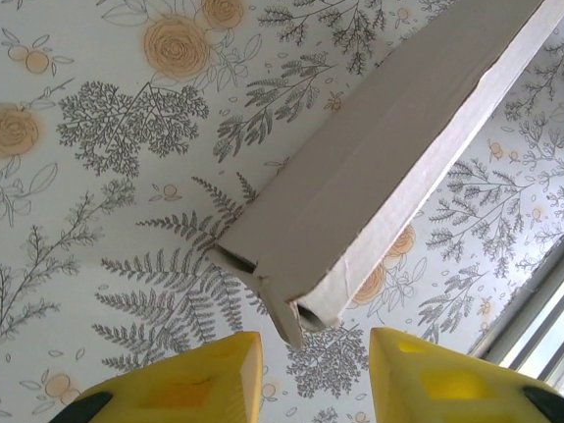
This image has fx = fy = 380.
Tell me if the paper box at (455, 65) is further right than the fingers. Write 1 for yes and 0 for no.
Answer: 1
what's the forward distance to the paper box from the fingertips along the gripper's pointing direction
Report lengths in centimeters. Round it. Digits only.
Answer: 9
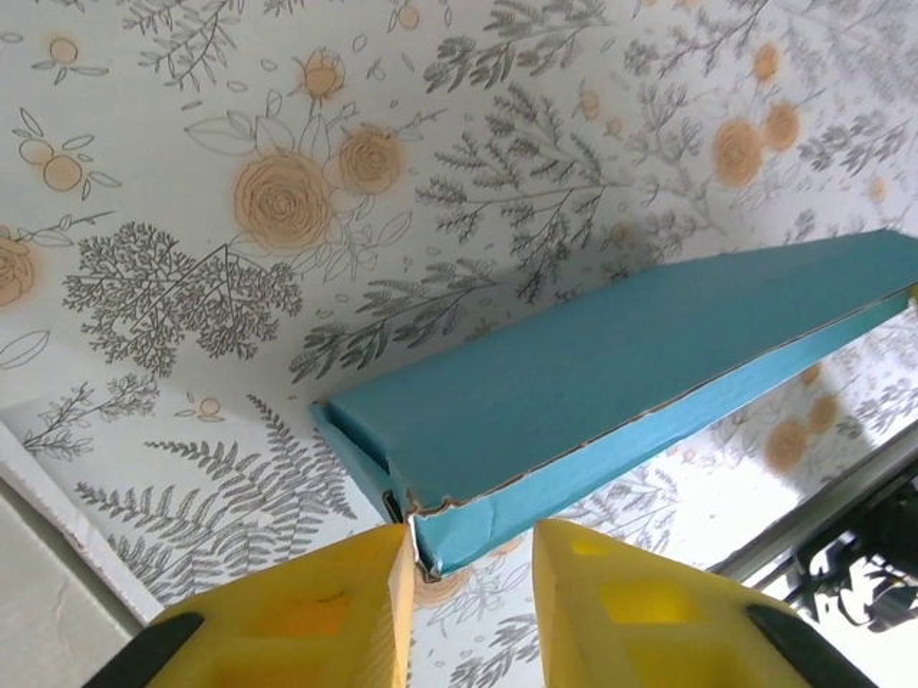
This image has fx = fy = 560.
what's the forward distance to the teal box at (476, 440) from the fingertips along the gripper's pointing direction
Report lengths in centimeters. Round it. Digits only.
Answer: 4
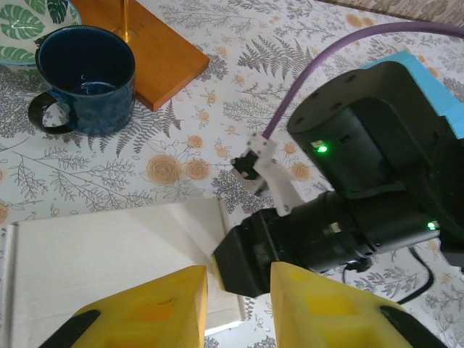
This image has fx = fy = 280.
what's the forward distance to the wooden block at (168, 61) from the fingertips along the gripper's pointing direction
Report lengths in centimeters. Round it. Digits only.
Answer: 35
